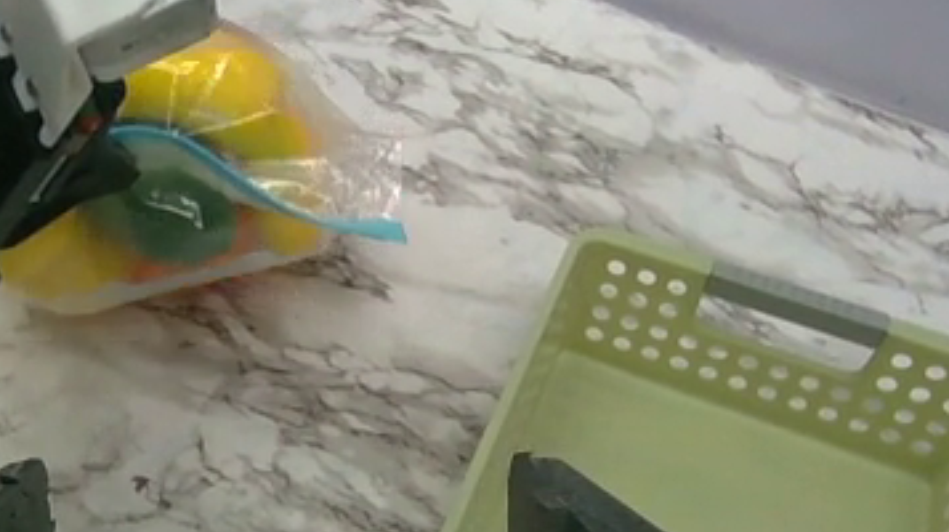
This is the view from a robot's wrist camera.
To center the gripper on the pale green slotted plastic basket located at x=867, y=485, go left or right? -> right
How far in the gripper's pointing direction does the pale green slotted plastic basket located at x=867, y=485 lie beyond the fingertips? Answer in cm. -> 19.2cm
